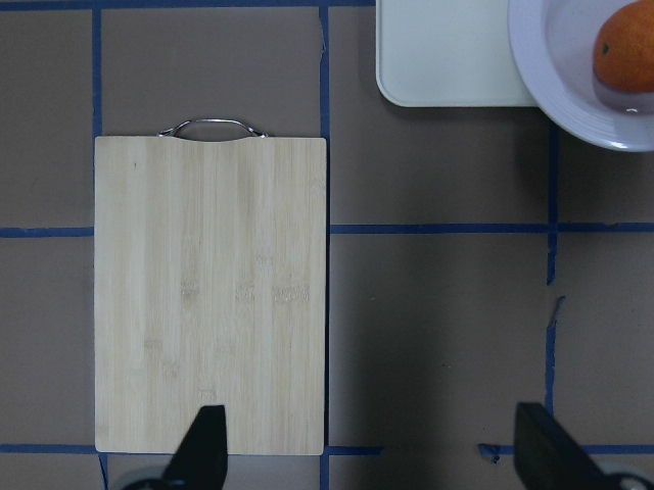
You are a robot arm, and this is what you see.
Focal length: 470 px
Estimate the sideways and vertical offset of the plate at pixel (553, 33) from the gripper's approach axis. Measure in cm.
right: 20 cm and up: 23 cm
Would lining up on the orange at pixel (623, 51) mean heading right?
yes
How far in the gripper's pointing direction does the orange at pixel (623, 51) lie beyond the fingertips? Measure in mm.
about 277 mm
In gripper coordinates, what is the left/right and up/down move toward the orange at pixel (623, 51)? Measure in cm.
right: 24 cm and up: 20 cm
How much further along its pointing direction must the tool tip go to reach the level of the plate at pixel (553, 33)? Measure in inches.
about 13 in
